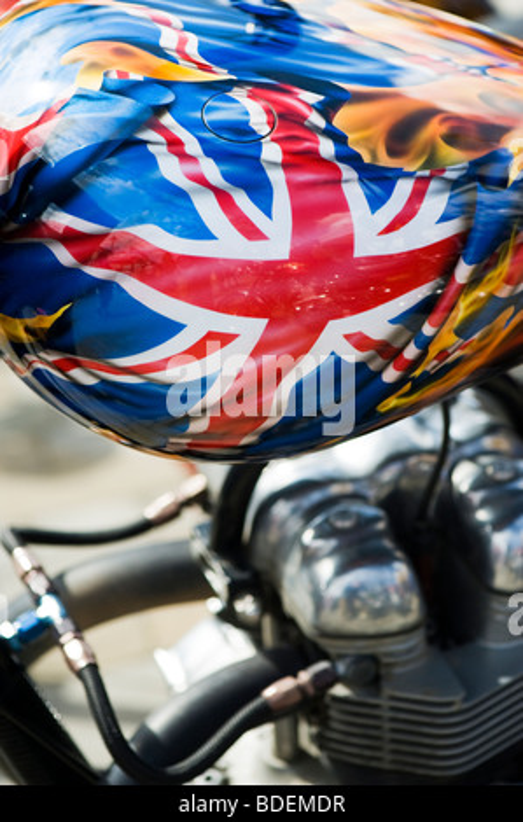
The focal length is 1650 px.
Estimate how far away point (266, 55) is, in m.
1.319
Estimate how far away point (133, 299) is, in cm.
127.6
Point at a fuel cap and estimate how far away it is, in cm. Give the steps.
Position in the image: (238, 116)
Opposite edges: (202, 111), (275, 123)
Span in pixels = sqrt((275 - 202)^2 + (123 - 111)^2) = 74 px
True span: about 5.8 cm
Distance = focal length * true span / span in pixels = 1650 * 5.8 / 74 = 129.3 cm
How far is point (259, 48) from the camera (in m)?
1.324
